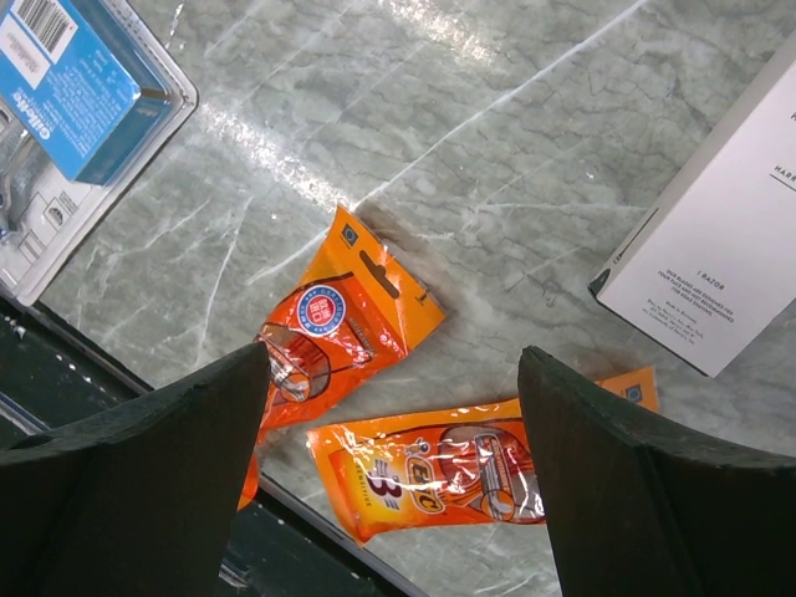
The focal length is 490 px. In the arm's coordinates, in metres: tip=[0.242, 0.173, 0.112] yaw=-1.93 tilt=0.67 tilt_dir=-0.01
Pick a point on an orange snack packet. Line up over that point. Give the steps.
Orange snack packet: at (357, 311)
Spot straight below the gripper: (452, 283)
Error right in the picture ≈ -0.042 m
Error up in the picture ≈ -0.011 m
Picture right, in the arm's axes = (cos(yaw), sin(yaw)) = (cos(-1.93), sin(-1.93)) = (-0.352, -0.936)
Picture up, in the arm's axes = (-sin(yaw), cos(yaw)) = (0.936, -0.352)
Move = error right × picture right + error up × picture up = -0.042 × (-0.352, -0.936) + (-0.011) × (0.936, -0.352) = (0.004, 0.043) m
Target = tip + move = (0.242, 0.173) + (0.004, 0.043) = (0.246, 0.216) m
Distance to move = √(0.004² + 0.043²) = 0.043 m
Lined up before the move (within 0.02 m)? 0.043 ≥ 0.02, so no
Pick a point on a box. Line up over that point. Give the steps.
Box: at (700, 276)
Spot straight below the gripper: (452, 283)
Error right in the picture ≈ 0.101 m
Error up in the picture ≈ 0.016 m
Picture right, in the arm's axes = (cos(yaw), sin(yaw)) = (cos(-1.93), sin(-1.93)) = (-0.352, -0.936)
Picture up, in the arm's axes = (-sin(yaw), cos(yaw)) = (0.936, -0.352)
Move = error right × picture right + error up × picture up = 0.101 × (-0.352, -0.936) + 0.016 × (0.936, -0.352) = (-0.021, -0.100) m
Target = tip + move = (0.242, 0.173) + (-0.021, -0.100) = (0.221, 0.073) m
Distance to move = √((-0.021)² + (-0.100)²) = 0.102 m
Lined up before the move (within 0.02 m)? 0.102 ≥ 0.02, so no
